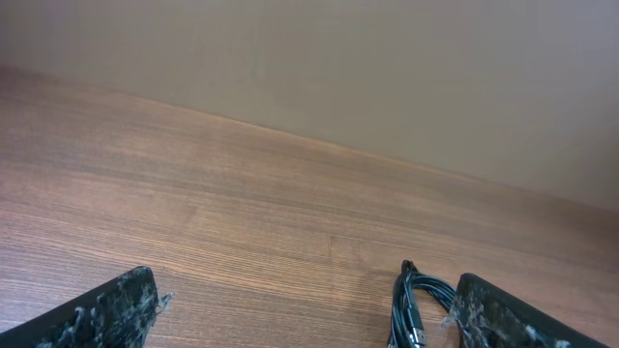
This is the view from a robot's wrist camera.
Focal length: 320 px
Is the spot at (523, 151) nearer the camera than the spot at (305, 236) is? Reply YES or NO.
NO
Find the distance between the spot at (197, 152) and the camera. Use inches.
18.6 inches
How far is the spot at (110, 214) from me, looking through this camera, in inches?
12.7 inches
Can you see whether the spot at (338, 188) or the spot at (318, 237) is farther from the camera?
the spot at (338, 188)
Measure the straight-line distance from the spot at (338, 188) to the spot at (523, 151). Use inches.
16.9 inches
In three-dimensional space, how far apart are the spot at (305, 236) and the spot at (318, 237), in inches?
0.7 inches
